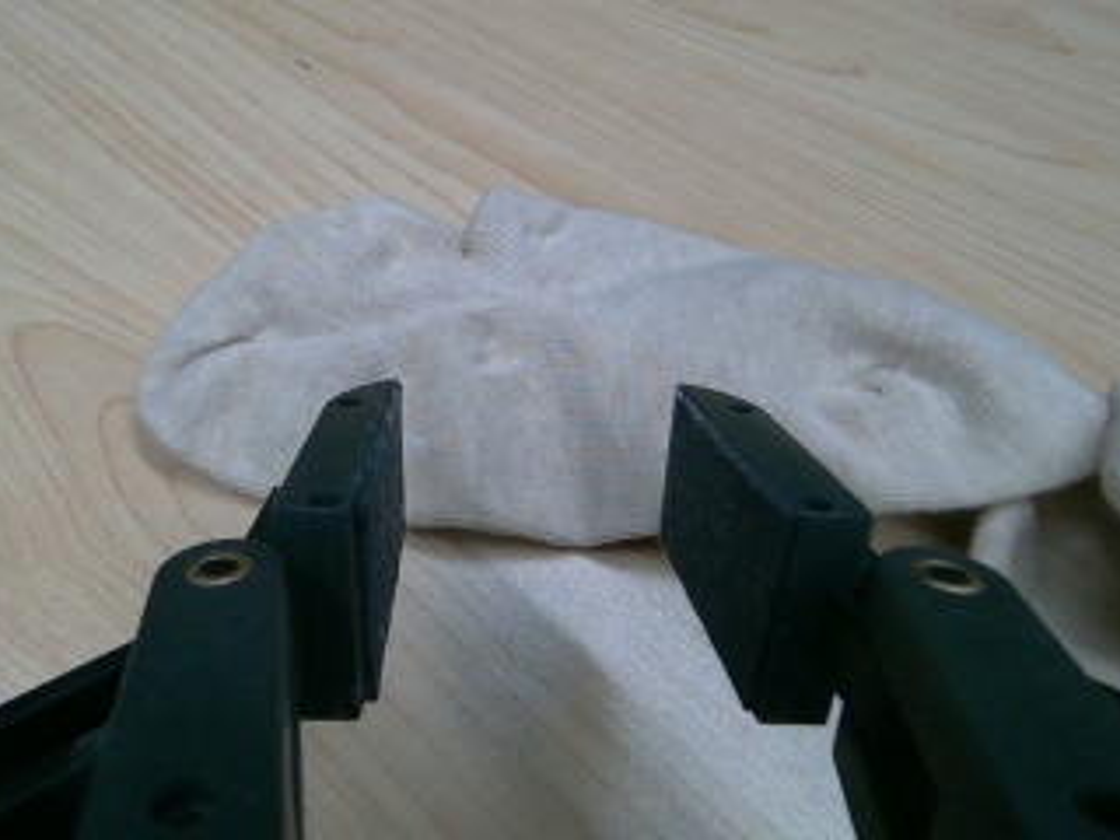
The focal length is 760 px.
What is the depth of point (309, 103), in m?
0.210
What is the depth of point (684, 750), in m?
0.118
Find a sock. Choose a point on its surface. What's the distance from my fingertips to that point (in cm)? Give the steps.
Where the fingertips would meet: pixel (534, 463), depth ≈ 11.2 cm
Sock: pixel (540, 316), depth ≈ 15.1 cm
Forward = object depth − fingertip depth = 15.1 − 11.2 = 3.9 cm
Right of the fingertips ≈ 0.4 cm
Down from the fingertips ≈ -2.7 cm
Distance = √(forward² + right² + down²) = √(3.9² + 0.4² + (-2.7)²) = 4.8 cm
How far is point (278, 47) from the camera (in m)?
0.225
